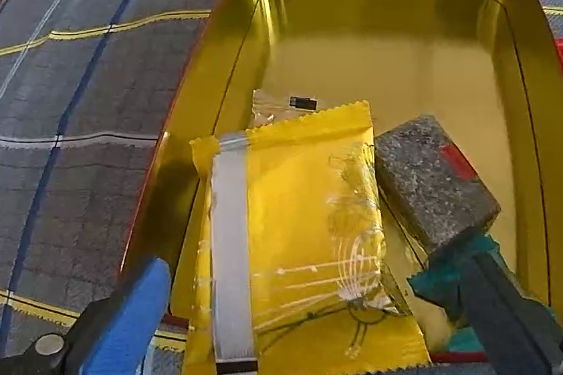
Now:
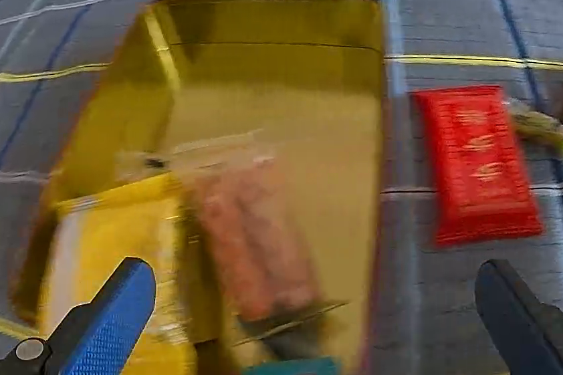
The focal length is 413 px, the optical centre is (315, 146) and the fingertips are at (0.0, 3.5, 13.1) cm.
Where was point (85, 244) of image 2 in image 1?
[251, 193]
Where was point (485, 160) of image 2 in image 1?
out of view
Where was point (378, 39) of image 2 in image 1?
out of view
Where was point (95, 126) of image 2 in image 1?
[205, 68]
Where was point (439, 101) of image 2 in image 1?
out of view
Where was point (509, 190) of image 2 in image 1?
out of view
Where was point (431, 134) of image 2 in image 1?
out of view
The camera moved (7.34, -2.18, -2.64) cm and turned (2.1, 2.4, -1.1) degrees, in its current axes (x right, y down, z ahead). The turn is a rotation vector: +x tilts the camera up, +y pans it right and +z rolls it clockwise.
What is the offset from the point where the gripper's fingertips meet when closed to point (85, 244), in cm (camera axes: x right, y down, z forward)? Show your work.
Match in image 1: (251, 193)
Lens distortion: too large to triangulate
Depth by eye ≈ 15.8 cm
Right of the camera ≈ -10.1 cm
Down from the camera ≈ 4.3 cm
Offset = (right, down, depth) - fingertips = (-10.1, 4.3, 15.8) - (0.0, 3.5, 13.1) = (-10.1, 0.8, 2.7) cm
Would the fingertips close on that exact spot? no
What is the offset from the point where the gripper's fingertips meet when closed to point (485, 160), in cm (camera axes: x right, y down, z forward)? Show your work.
Match in image 1: out of view, so can't triangulate
Depth by eye ≈ 22.5 cm
Right of the camera ≈ 9.9 cm
Down from the camera ≈ 0.8 cm
Offset = (right, down, depth) - fingertips = (9.9, 0.8, 22.5) - (0.0, 3.5, 13.1) = (9.9, -2.7, 9.4) cm
Would the fingertips close on that exact spot? no
